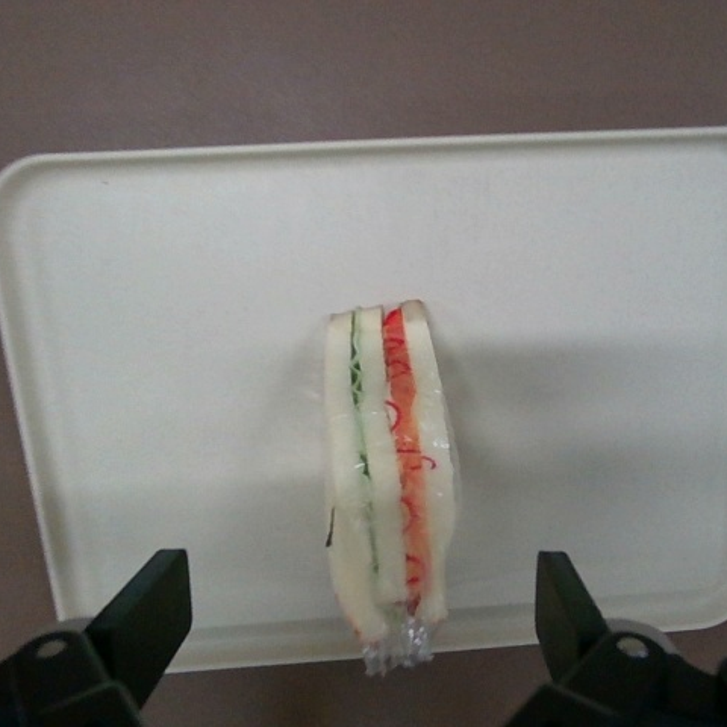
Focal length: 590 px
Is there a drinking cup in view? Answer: No, there is no drinking cup in view.
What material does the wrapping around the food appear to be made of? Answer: Clear plastic film
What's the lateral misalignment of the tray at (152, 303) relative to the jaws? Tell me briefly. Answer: 0.111 m left, roughly.
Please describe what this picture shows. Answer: A plastic-wrapped sandwich with green and red-orange fillings lies on a white rectangular tray on a brown surface, with two black gripper fingers visible at the bottom corners.
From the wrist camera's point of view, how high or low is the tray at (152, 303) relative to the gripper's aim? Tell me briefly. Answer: Looks like 0.064 m up.
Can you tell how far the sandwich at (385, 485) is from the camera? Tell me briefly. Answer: Looks like 0.229 m.
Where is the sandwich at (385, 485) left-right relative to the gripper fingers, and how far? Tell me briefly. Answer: Just about 0.002 m right.
